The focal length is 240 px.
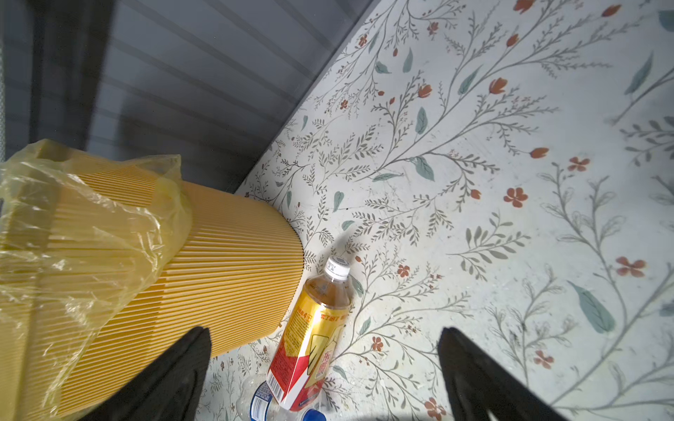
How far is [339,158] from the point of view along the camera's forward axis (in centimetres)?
36.4

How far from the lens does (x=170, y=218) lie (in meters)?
0.222

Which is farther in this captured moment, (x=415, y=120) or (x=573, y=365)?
(x=415, y=120)

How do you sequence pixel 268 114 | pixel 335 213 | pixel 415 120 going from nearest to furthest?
1. pixel 415 120
2. pixel 335 213
3. pixel 268 114

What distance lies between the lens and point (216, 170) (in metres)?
0.552

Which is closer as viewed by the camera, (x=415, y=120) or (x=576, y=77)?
(x=576, y=77)

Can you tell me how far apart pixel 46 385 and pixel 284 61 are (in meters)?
0.462

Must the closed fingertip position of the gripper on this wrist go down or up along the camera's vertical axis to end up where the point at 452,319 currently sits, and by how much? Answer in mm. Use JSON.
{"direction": "down", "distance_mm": 56}

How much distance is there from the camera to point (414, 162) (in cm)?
28.1

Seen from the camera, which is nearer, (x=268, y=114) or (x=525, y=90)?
(x=525, y=90)

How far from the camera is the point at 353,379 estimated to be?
0.300 metres

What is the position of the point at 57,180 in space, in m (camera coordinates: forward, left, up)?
(0.189, 0.215, 0.019)

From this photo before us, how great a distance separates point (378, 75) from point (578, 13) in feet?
0.637

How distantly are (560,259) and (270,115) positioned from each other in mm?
477

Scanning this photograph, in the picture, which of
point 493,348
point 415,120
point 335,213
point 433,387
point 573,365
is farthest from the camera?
point 335,213

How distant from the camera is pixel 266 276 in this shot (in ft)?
1.083

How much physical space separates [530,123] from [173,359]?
29.3 centimetres

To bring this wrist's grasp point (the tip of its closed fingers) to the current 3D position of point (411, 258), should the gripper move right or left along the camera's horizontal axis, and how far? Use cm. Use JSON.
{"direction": "right", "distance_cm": 10.0}

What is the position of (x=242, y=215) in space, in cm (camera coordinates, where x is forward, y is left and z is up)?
(35.0, 12.1, -1.3)

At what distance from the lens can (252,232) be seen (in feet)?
1.086

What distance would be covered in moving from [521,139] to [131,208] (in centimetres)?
35.2

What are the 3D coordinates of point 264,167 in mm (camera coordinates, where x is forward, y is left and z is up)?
(506, 129, 77)

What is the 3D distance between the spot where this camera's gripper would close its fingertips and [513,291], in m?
0.200

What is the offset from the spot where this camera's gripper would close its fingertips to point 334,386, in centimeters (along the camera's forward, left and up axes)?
(22.3, -1.4, -17.8)

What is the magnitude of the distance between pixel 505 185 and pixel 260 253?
0.942ft

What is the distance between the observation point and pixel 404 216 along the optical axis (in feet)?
0.925

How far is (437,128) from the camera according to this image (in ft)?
0.879
